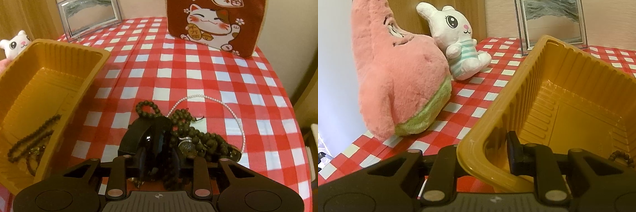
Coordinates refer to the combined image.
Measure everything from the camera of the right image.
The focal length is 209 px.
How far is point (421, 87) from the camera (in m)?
0.259
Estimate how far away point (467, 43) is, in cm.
43.0
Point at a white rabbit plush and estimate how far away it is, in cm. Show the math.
Location: (459, 43)
Edge pixels: (441, 9), (475, 73)
Size in pixels = sqrt((475 - 441)^2 + (73 - 9)^2) = 72 px
Actual size ≈ 15.3 cm
Depth = focal length * actual size / size in pixels = 209 * 15.3 / 72 = 44.4 cm
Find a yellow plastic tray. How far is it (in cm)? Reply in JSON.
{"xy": [597, 62], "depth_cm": 30.1}
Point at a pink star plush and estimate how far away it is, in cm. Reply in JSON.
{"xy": [397, 76], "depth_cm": 24.0}
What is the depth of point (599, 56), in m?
0.553
